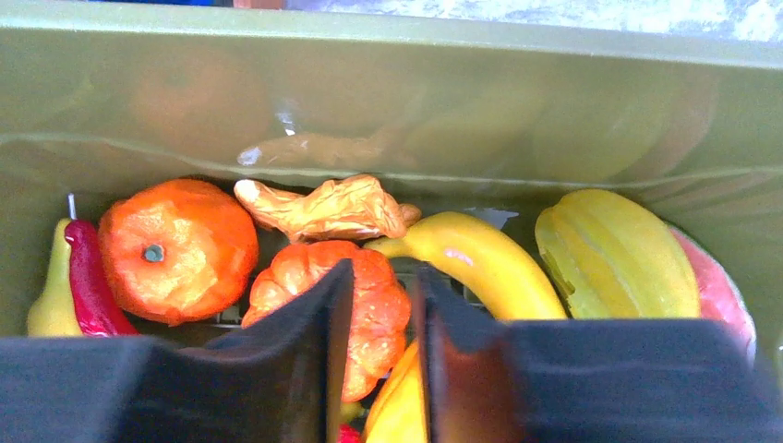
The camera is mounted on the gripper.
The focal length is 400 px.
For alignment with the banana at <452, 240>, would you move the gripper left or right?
Easy: right.
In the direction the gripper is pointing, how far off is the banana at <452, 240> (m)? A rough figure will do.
0.04 m in the pointing direction.
